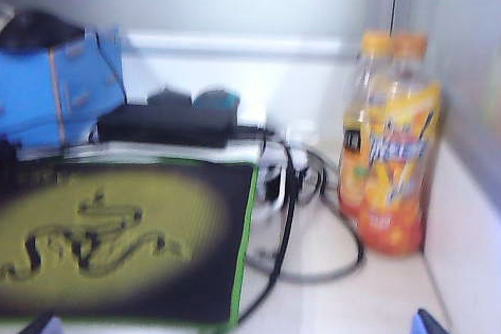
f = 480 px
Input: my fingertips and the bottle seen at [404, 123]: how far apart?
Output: 14.2in
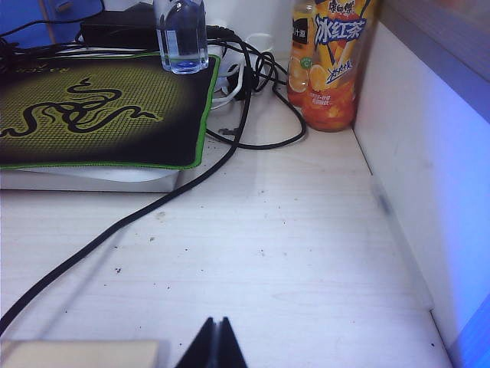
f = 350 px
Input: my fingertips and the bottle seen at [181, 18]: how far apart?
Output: 14.1in
